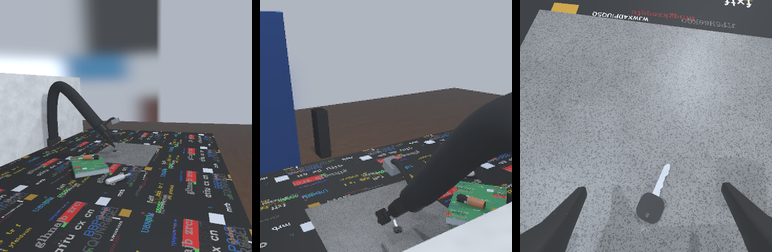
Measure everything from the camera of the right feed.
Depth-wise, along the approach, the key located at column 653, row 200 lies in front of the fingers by 0.7 inches.
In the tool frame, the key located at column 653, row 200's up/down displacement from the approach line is 1.1 inches down.
